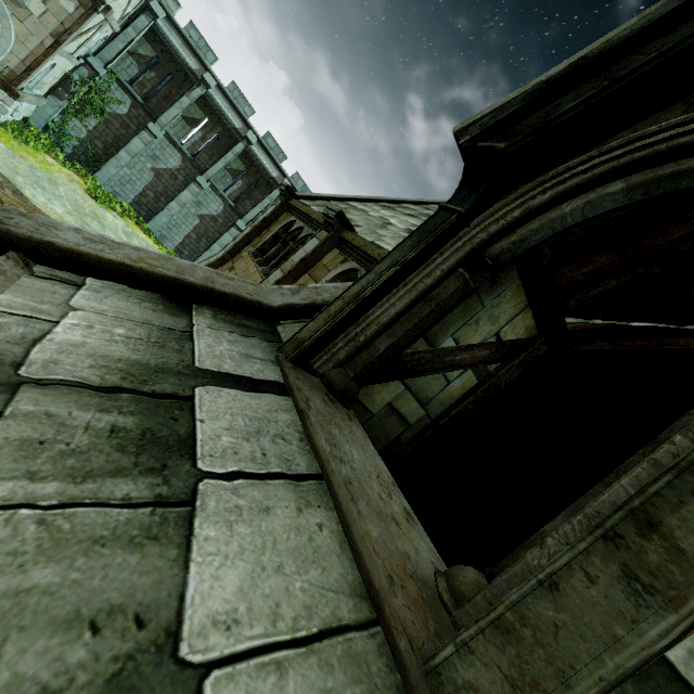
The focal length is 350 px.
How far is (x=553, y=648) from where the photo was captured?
105cm

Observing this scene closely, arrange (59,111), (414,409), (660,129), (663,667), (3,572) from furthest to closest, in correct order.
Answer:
(59,111)
(414,409)
(660,129)
(663,667)
(3,572)

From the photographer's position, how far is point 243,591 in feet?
3.95

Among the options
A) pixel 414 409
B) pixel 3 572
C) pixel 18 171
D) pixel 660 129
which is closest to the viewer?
pixel 3 572

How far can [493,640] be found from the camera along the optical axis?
114cm

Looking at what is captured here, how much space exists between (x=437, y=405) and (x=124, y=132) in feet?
87.3

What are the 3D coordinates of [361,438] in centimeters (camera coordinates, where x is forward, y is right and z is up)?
(258, 11, -68)

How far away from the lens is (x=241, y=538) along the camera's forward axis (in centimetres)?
137

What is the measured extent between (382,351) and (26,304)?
2373 millimetres

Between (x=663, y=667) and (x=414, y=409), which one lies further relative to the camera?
(x=414, y=409)

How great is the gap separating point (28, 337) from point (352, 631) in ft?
7.04

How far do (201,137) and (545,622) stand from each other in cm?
2834

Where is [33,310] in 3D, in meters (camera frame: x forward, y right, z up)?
(2.10, -1.90, 0.22)

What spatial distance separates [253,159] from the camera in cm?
2464

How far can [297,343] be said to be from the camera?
2900mm

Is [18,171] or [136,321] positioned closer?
[136,321]

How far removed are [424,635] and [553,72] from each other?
3701mm

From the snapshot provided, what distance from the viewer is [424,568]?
1.72 metres

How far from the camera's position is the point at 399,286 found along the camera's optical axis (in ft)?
9.36

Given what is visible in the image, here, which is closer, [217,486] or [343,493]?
[217,486]

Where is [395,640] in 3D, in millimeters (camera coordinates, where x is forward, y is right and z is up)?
(1241, 173, -1049)

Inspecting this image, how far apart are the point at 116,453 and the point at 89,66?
27162 millimetres

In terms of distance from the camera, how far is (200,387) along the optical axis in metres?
2.11
